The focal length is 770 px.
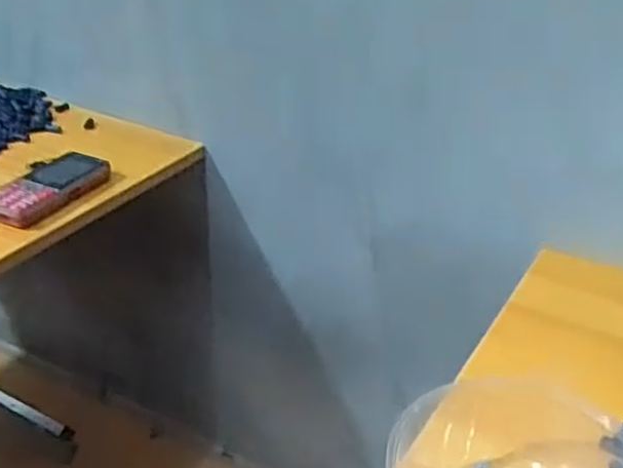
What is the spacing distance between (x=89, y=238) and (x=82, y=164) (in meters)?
0.384

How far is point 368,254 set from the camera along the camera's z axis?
32.17 inches

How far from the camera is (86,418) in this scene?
3.891 feet

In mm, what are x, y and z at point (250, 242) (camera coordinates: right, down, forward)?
(-71, 10, 903)

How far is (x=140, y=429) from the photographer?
1.157 metres

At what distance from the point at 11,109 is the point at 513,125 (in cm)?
57.4

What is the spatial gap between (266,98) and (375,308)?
0.831 feet

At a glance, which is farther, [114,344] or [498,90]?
[114,344]

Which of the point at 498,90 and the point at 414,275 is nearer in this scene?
the point at 498,90

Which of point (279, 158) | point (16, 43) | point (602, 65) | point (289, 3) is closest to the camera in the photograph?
point (602, 65)

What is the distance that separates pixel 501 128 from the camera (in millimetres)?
691

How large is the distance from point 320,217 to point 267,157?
0.283 ft

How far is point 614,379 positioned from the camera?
0.530 metres

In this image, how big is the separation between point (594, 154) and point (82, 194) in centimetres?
48.2

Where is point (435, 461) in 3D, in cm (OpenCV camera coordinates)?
(7.8, 14.3, 47.8)

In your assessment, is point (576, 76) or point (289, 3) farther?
point (289, 3)

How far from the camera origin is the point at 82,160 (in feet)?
2.600

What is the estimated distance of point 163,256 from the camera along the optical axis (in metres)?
1.081

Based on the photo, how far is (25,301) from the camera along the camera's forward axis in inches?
48.49

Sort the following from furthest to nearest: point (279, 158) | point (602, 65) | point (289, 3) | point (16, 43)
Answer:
point (16, 43) → point (279, 158) → point (289, 3) → point (602, 65)

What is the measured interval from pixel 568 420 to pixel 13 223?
50.8 centimetres

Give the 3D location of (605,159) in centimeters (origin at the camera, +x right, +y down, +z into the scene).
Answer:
(25.4, -6.4, 66.2)

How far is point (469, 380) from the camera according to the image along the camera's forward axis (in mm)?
535
